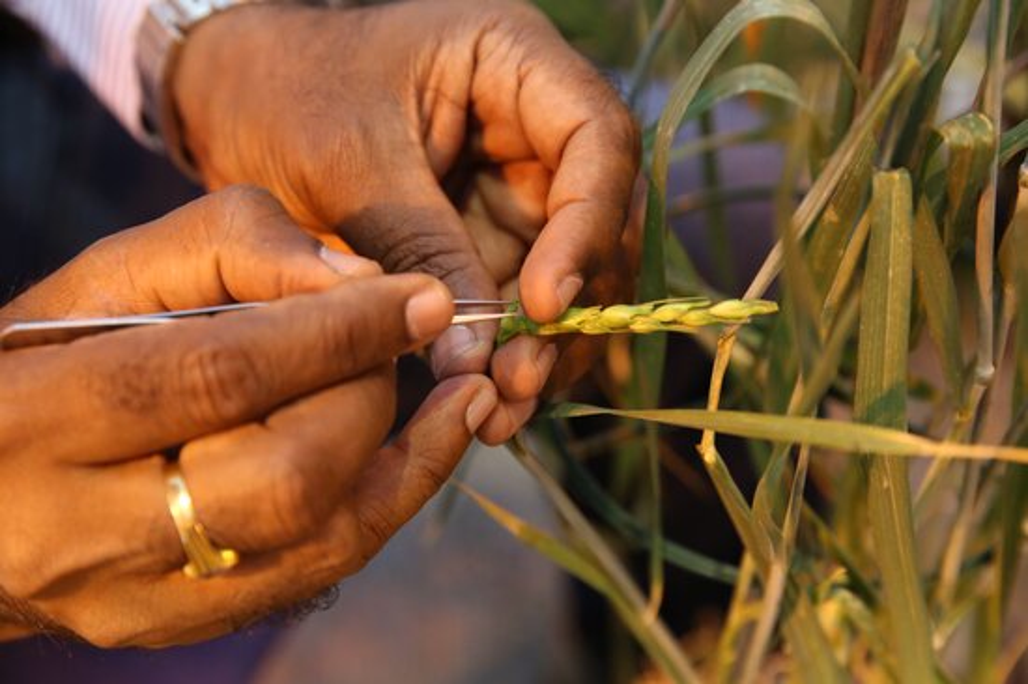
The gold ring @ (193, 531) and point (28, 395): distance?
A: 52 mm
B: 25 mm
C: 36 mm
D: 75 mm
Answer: C
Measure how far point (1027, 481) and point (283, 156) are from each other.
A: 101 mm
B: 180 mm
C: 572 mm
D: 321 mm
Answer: B
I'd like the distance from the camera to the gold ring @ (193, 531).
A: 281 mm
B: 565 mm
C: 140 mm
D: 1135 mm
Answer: A
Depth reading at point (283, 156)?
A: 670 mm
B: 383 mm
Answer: B
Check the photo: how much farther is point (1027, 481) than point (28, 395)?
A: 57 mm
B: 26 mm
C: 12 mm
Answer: A
